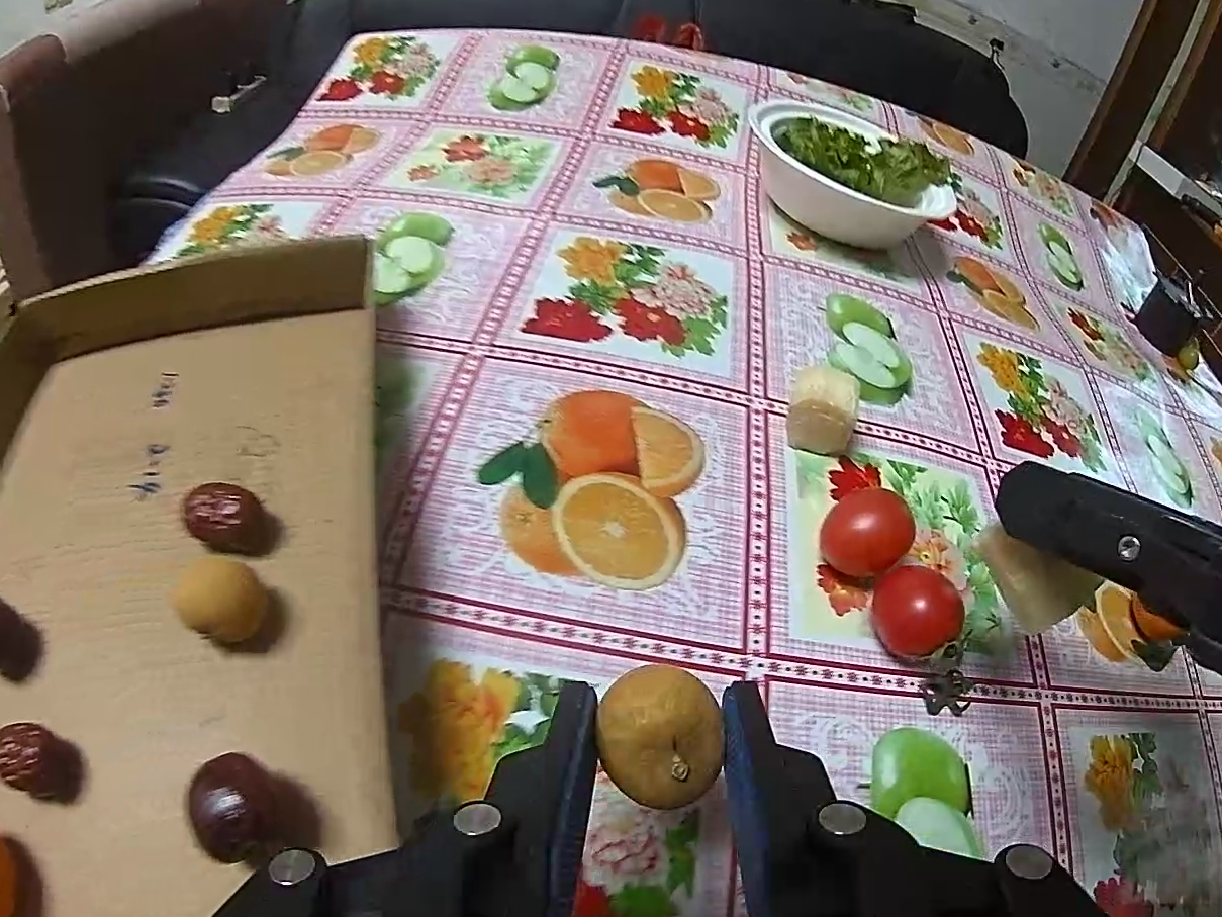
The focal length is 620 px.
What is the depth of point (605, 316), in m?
0.279
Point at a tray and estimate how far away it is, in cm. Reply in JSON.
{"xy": [366, 403], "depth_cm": 17.8}
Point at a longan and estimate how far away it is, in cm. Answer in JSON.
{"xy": [659, 734], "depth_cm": 10.8}
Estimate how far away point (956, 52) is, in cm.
104.4
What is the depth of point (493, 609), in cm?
19.0
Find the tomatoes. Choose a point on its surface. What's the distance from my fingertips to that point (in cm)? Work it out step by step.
Where the fingertips would meet: pixel (656, 701), depth ~ 13.1 cm
Tomatoes: pixel (894, 557), depth ~ 20.8 cm
Ahead = object depth - fingertip depth = 20.8 - 13.1 = 7.7 cm
Right of the fingertips ~ 8.3 cm
Down from the fingertips ~ -2.8 cm
Total distance = sqrt(ahead**2 + right**2 + down**2) = sqrt(7.7**2 + 8.3**2 + (-2.8)**2) = 11.7 cm
